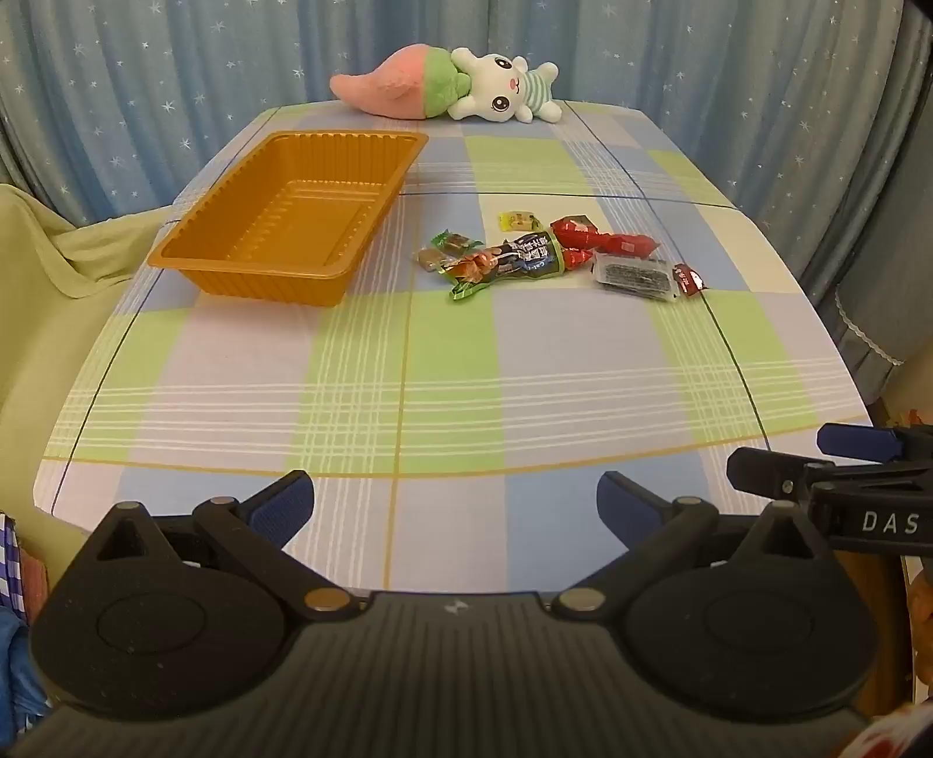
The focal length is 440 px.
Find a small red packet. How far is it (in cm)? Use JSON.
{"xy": [690, 280], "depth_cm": 38.1}
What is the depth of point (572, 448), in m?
0.289
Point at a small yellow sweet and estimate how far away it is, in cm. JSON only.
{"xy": [518, 220], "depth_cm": 43.9}
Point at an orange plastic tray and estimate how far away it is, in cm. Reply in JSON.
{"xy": [292, 222], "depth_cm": 45.5}
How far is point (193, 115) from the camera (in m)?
0.759
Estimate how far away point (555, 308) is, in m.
0.372
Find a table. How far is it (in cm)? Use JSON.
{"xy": [409, 379], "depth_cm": 32.5}
